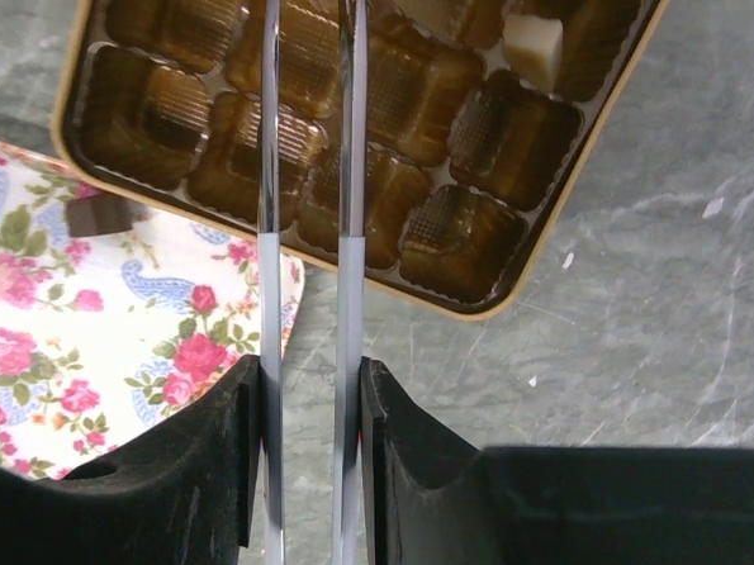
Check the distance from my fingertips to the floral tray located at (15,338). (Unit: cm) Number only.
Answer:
18.8
